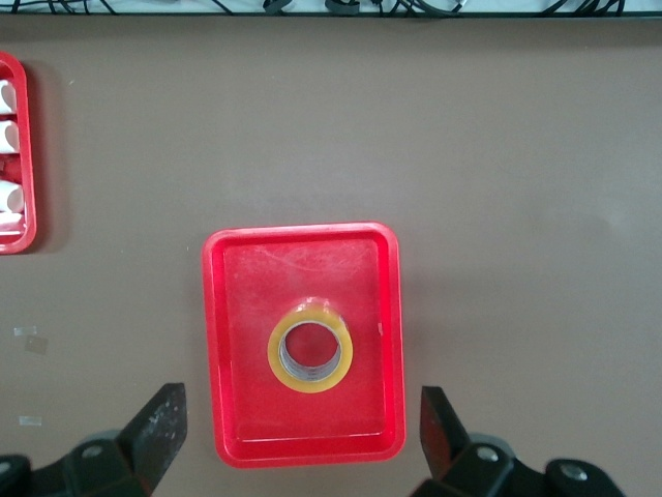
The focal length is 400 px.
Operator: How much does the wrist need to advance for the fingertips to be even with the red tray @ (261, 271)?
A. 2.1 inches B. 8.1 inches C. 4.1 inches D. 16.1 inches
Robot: D
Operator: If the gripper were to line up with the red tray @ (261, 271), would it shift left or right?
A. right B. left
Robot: B
